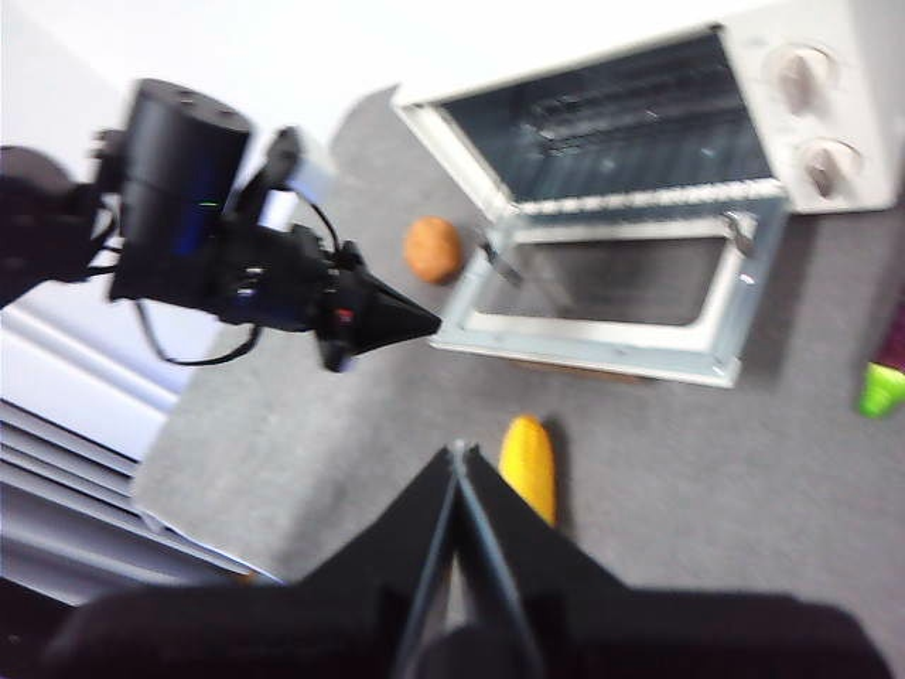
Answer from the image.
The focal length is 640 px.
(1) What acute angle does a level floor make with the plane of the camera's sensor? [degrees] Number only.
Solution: 49
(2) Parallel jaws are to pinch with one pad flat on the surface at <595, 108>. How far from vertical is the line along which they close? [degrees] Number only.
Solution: 88
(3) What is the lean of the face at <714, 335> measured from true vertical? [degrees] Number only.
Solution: 83
